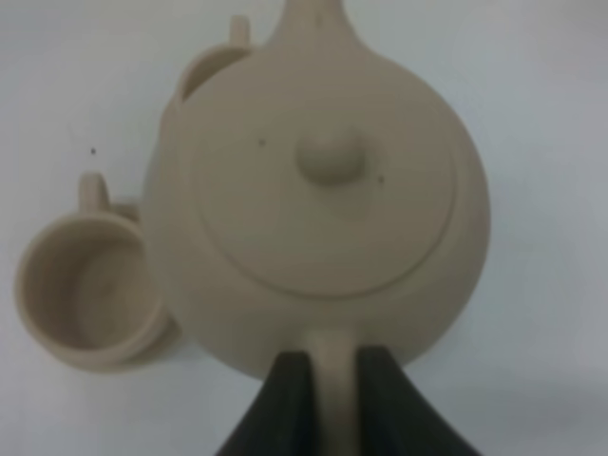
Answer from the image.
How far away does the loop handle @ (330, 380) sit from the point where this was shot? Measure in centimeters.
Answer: Roughly 10.9 centimeters from the viewpoint.
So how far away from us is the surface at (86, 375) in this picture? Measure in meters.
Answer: Roughly 0.256 meters from the viewpoint.
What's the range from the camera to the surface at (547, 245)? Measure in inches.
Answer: Around 12.3 inches.
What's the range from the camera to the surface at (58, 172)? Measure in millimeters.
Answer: Depth: 275 millimeters.
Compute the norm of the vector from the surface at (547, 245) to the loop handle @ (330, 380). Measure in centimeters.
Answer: My estimate is 23.9 centimeters.
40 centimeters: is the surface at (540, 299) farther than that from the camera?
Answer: no
